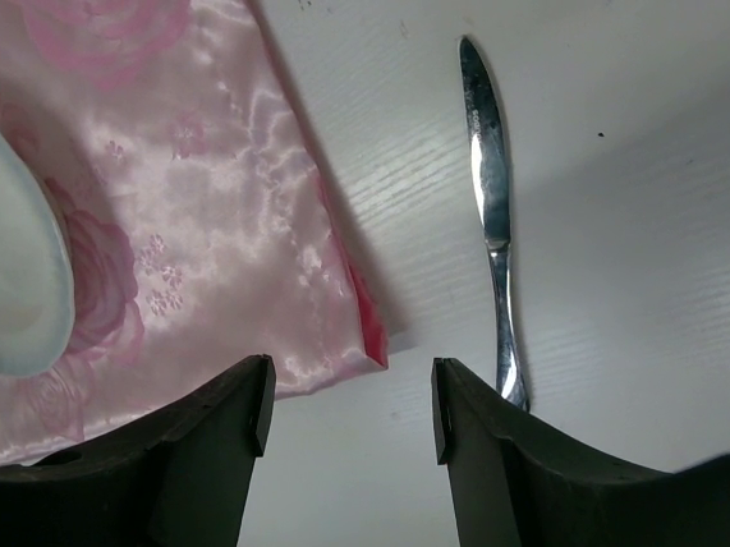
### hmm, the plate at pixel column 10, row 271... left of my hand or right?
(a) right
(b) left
b

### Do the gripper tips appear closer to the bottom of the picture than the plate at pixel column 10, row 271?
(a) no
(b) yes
b

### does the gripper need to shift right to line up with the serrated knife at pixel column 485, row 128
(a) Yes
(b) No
a

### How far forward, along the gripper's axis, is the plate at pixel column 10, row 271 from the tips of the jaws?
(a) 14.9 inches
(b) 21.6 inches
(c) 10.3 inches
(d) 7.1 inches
d

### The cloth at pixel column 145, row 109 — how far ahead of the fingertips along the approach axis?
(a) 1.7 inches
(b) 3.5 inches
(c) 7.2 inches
c

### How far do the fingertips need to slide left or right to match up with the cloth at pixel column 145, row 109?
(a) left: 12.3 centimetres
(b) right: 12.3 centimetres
a

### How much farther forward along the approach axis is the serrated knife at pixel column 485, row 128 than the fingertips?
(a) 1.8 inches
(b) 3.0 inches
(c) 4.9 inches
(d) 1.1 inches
c

